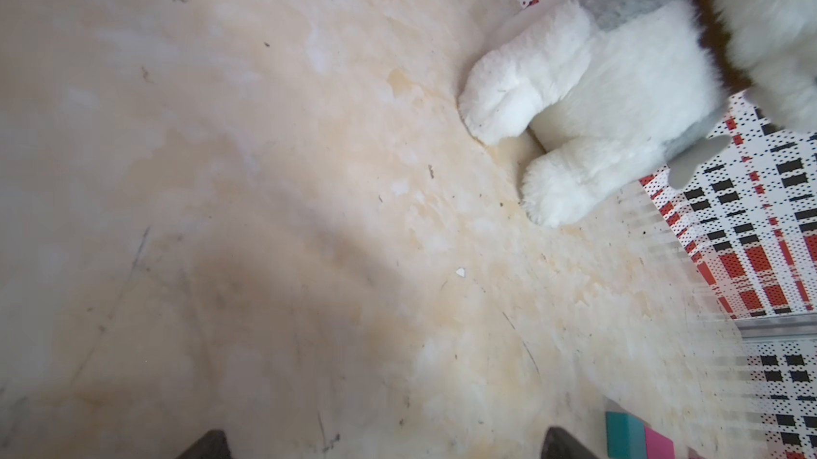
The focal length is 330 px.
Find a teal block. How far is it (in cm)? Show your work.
Pixel: (625, 428)
Edge pixels: (607, 440), (645, 438)
Span in pixels = √((645 - 607)² + (440 - 438)²) = 38 px
Physical span ≈ 3.0 cm
Distance from the camera = focal length × physical span / span in pixels = 330 × 3.0 / 38 = 26.1 cm
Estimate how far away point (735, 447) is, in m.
0.451
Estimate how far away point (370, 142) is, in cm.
16.9
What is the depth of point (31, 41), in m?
0.097
